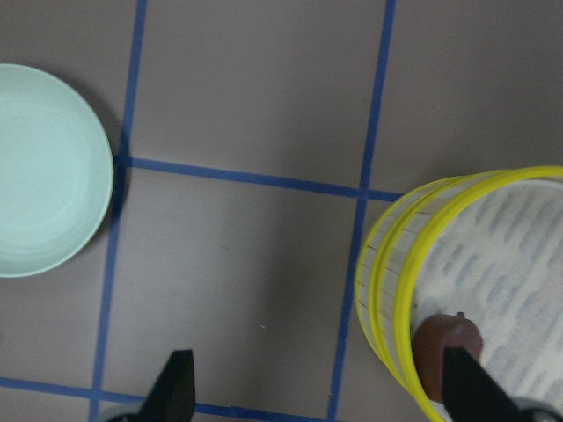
Say how far pixel (169, 31) is from pixel (99, 178).
Options: 28.1 cm | 9.2 cm | 16.1 cm
16.1 cm
What's the camera depth reading for pixel (200, 390)?
Options: 42.0 cm | 19.4 cm
42.0 cm
Check whether pixel (500, 349) lies at a greater depth than pixel (99, 178).
Options: Yes | No
No
Determine whether pixel (169, 31) is positioned at a distance of less than 27 cm from the camera.
Options: Yes | No
No
Kindly provide the distance between pixel (200, 390) and pixel (402, 403).
Options: 21.1 cm | 13.4 cm
21.1 cm
Estimate how far from the lens pixel (402, 403) is.
Options: 87.3 cm | 42.3 cm | 180.0 cm
42.3 cm
How far from the camera would you say pixel (240, 43) is?
Options: 26.5 cm | 40.7 cm
40.7 cm
